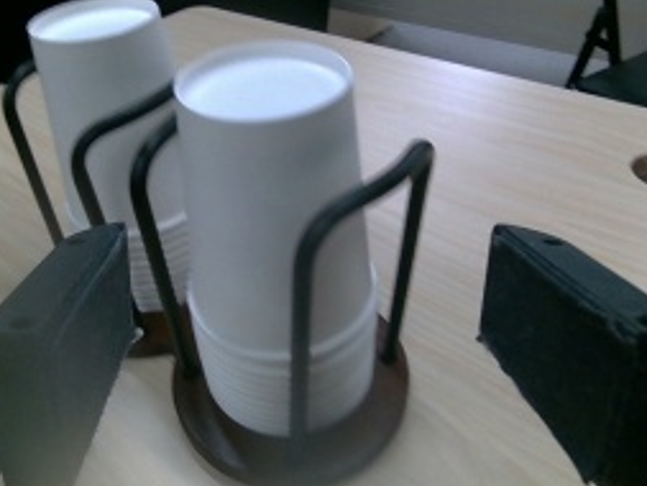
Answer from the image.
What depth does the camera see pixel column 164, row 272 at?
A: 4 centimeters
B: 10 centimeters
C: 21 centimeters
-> C
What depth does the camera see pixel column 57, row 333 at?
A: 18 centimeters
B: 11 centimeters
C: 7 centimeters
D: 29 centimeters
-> C
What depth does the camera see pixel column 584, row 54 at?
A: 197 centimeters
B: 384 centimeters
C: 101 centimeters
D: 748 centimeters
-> C
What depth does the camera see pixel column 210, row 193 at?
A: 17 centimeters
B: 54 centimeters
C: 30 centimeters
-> A
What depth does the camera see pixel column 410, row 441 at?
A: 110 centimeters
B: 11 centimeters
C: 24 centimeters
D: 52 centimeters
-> C
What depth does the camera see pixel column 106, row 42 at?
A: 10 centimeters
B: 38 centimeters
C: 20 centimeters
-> C
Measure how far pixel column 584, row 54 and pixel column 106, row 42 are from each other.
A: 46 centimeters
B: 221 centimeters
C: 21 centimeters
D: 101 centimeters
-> D
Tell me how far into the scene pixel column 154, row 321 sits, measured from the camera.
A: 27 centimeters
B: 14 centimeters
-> A
